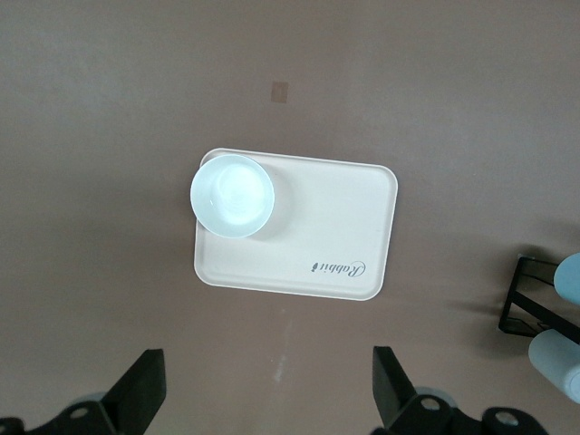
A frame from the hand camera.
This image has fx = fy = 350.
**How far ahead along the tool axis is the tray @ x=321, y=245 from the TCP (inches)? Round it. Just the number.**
16

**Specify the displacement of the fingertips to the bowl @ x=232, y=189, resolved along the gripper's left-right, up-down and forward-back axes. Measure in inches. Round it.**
left by 3, up by 3, forward by 15

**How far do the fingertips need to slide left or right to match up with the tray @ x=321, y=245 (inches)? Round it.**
right by 2

